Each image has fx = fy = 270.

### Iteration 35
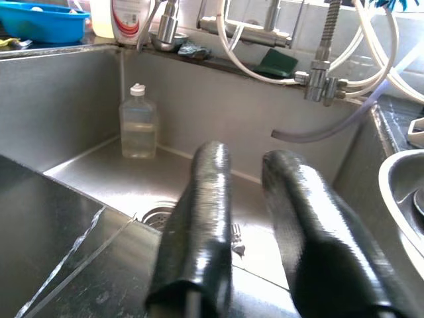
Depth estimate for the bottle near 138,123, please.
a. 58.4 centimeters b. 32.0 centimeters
a
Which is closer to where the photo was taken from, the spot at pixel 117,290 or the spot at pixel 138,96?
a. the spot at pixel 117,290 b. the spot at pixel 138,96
a
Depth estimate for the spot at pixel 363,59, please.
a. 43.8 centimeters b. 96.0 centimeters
a
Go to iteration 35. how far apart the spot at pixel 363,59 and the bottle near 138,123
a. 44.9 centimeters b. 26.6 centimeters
a

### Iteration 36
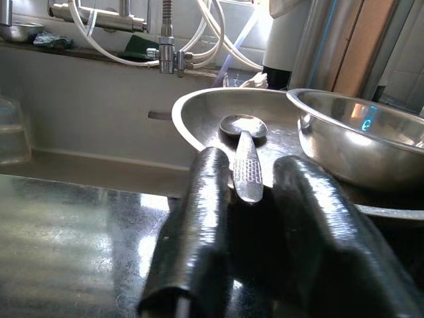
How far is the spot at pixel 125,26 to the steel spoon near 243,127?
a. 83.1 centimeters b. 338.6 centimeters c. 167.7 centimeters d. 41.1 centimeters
d
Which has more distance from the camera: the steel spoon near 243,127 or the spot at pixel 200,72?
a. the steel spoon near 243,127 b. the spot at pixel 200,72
b
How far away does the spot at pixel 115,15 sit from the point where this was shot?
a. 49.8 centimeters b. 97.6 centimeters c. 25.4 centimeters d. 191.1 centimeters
a
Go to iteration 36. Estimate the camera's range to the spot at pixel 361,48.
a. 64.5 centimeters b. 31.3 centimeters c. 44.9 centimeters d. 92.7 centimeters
b
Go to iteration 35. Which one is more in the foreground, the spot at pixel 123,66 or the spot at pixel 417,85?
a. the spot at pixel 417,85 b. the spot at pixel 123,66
a

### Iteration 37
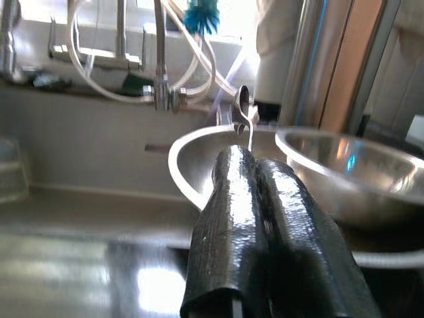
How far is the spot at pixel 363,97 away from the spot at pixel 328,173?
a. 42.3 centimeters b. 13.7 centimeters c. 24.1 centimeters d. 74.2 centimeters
c
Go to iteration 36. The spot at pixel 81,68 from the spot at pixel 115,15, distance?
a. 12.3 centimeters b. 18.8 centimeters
a
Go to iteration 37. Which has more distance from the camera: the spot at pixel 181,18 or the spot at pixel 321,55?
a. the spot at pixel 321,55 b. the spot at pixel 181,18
b
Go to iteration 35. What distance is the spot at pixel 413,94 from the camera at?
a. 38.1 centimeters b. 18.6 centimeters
a
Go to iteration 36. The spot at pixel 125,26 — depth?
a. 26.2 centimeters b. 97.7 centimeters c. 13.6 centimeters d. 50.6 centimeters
d
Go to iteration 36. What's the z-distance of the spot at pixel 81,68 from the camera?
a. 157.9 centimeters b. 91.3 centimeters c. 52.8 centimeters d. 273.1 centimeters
c
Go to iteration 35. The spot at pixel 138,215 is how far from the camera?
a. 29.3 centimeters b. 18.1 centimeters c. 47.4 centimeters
c
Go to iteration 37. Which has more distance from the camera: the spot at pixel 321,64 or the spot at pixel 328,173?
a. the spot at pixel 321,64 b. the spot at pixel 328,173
a
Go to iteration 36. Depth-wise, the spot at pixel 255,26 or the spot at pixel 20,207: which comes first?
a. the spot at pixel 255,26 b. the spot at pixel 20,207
b
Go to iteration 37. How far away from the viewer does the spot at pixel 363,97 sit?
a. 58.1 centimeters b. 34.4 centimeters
b
